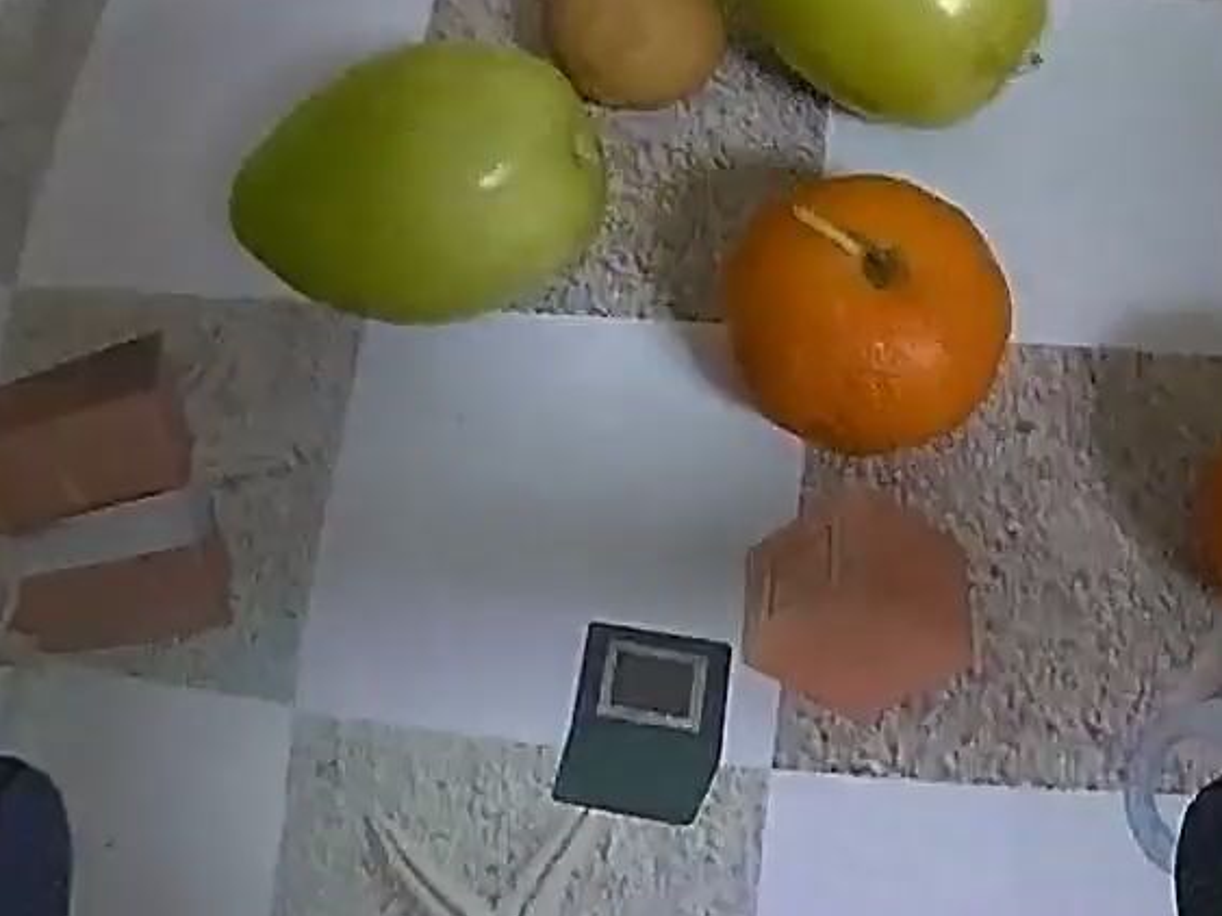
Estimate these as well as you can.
If the small brownish-yellow round fruit seen at (630, 20) were spun around to face directly toward the orange seen at (860, 294), which side of the picture would it be facing, right or left?
Right.
To push the orange seen at (860, 294) toward the small brownish-yellow round fruit seen at (630, 20), which side of the orange seen at (860, 294) does my hand go on, right or left, from the camera's view?
Right.
